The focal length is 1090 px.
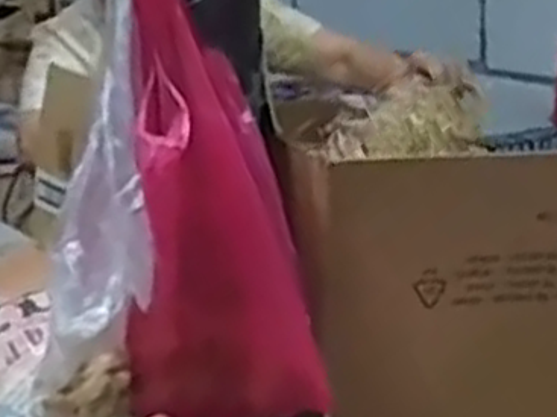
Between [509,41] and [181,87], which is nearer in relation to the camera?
[181,87]

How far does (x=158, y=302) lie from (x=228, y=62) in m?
0.166

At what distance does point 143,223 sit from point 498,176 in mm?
265

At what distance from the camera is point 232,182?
71.1 centimetres

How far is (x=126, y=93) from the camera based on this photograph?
70.5 cm

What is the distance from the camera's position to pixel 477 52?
2313 millimetres

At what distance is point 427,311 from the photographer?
0.810 m

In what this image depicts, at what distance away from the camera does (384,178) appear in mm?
783

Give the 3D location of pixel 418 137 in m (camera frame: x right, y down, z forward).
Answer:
(0.166, -0.085, 1.284)

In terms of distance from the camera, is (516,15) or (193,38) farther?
(516,15)

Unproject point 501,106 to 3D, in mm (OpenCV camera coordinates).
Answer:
(428, -195, 2064)

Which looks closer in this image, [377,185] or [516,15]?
[377,185]

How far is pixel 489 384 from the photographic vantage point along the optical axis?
0.822m

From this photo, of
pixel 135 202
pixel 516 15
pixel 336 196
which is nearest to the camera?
pixel 135 202

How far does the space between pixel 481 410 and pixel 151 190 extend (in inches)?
12.37

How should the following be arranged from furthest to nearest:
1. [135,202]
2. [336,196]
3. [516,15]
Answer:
[516,15], [336,196], [135,202]

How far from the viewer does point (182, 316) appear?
2.343 ft

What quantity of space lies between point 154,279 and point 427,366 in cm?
23.1

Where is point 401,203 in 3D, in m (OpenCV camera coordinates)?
(0.089, -0.003, 0.788)

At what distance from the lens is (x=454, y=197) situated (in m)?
0.792

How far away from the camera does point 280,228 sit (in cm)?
72.7

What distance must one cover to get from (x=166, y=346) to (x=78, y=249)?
0.302ft

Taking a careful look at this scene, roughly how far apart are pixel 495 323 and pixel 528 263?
5.2 centimetres
